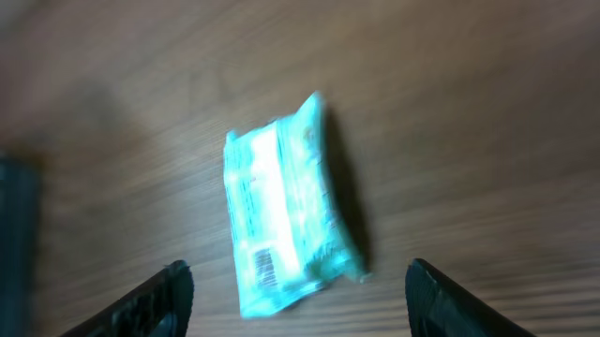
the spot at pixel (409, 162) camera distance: 7.2 in
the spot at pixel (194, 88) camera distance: 11.6 in
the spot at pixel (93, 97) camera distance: 15.3 in
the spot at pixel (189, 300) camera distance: 3.7 in
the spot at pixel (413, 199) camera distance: 7.0 in
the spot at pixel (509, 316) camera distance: 5.7 in
